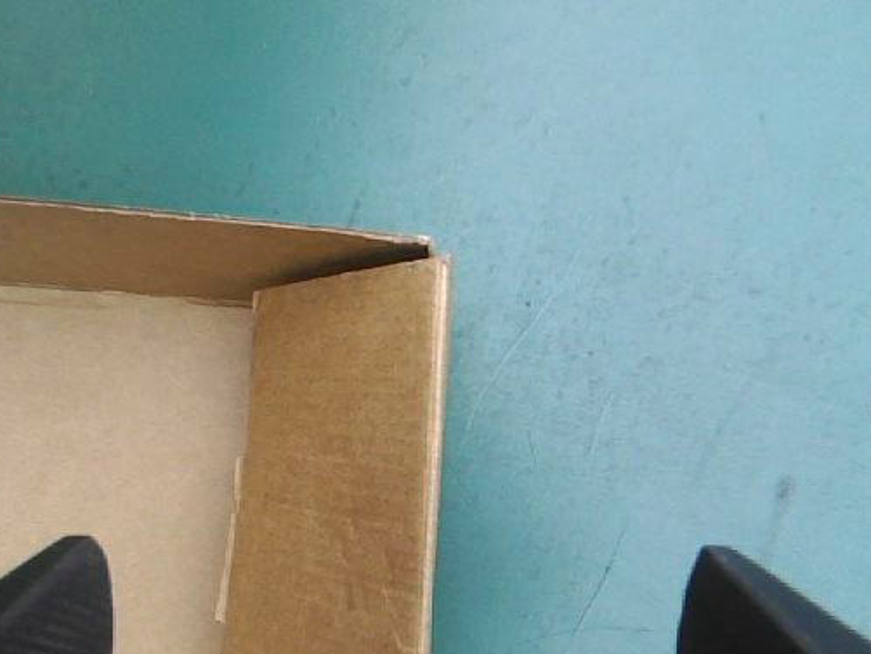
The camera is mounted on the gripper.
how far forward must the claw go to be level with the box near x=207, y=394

8.5 inches

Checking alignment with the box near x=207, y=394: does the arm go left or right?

left

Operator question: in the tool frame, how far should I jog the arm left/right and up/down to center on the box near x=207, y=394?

2.9 inches left, then 2.2 inches down

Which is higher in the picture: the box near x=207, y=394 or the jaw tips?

the box near x=207, y=394

